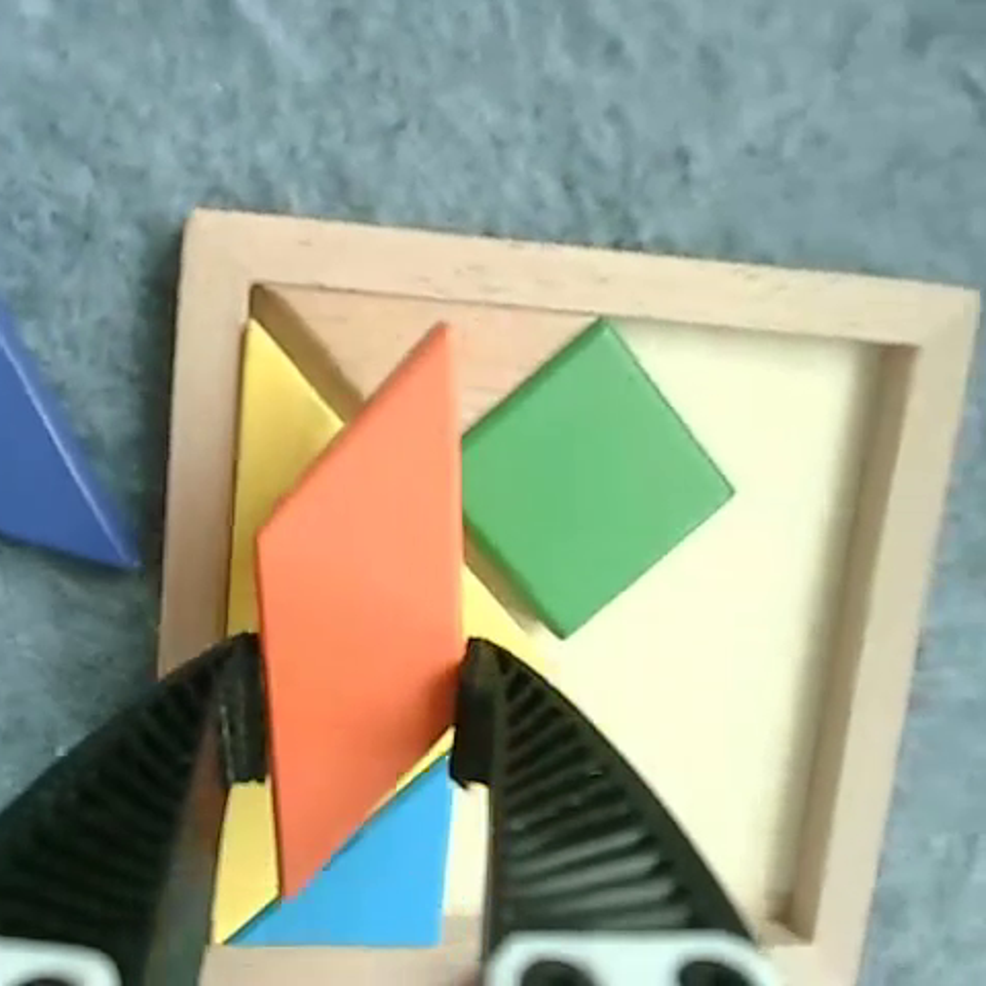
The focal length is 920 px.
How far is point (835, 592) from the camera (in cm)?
15.4
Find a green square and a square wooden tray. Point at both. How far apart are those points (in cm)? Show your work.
Green square: pixel (588, 477), depth ~ 13.7 cm
Square wooden tray: pixel (748, 672), depth ~ 15.4 cm
Difference in the image plane ~ 4.4 cm
Depth difference = 15.4 - 13.7 = 1.7 cm
Total distance = sqrt(difference in the image plane**2 + depth difference**2) = sqrt(4.4**2 + 1.7**2) = 4.7 cm
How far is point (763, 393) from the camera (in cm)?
14.6
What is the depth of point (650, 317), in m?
0.14
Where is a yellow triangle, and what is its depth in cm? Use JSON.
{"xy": [286, 422], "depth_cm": 13.1}
